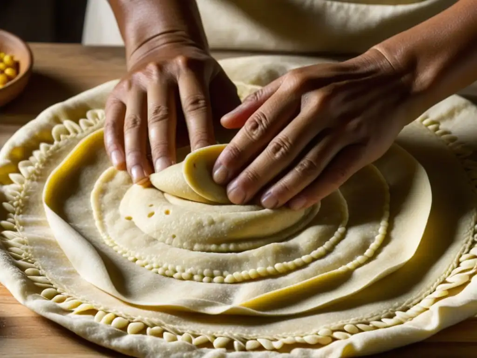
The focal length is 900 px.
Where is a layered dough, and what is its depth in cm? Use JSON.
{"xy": [207, 258], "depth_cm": 74.2}
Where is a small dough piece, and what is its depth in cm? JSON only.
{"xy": [204, 174], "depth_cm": 76.5}
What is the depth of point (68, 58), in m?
1.034
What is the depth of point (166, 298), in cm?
71.8
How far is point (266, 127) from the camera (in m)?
0.772
